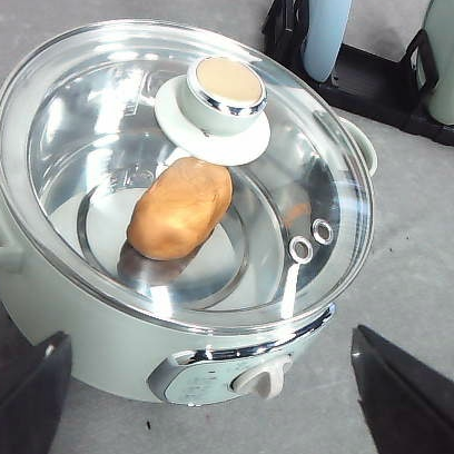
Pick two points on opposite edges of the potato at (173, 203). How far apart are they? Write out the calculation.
Real size ≈ 5.2 cm
Edge pixels: (150, 187), (211, 230)
Size in the image = √((211 − 150)² + (230 − 187)²) = 75 px
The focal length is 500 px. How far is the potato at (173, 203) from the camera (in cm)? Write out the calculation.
Distance = focal length × real size ÷ size in the image = 500 × 5.2 ÷ 75 = 34.7 cm
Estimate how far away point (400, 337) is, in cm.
46.2
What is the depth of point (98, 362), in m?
0.29
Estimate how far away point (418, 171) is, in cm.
61.4
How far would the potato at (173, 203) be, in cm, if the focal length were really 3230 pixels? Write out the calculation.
Distance = focal length × real size ÷ size in the image = 3230 × 5.2 ÷ 75 = 223.9 cm
